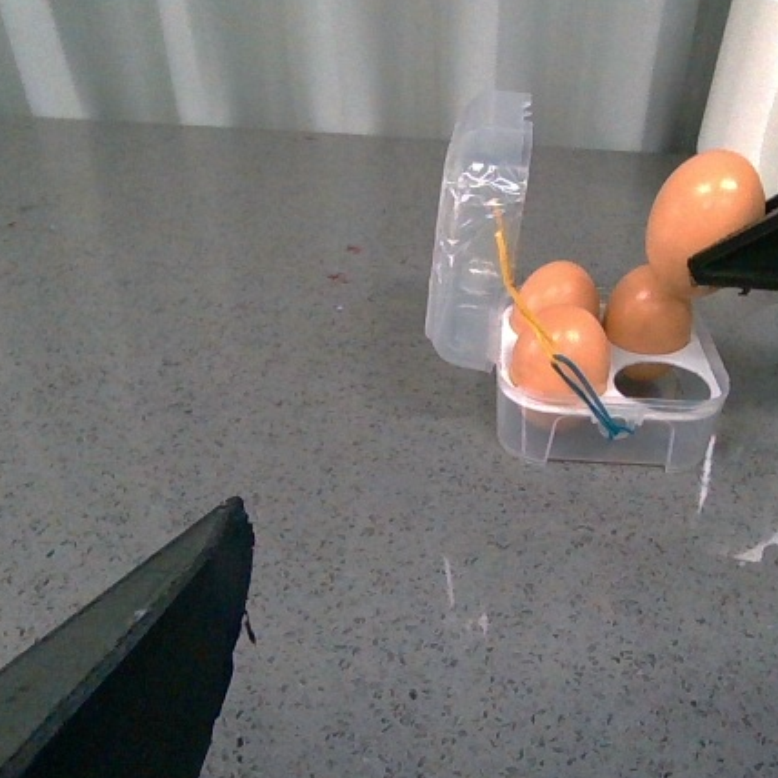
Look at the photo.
**Question:** Is the egg seen at (711, 197) sitting left or right of the fingertips?
**Answer:** right

**Question:** How far ahead along the tool axis is the egg seen at (711, 197) from the TCP (centimetres)? A rough figure will do.
**Answer:** around 19 centimetres

**Question:** How far are the gripper fingertips from the box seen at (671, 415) (centimetres)? A rough figure will do.
**Answer:** around 21 centimetres

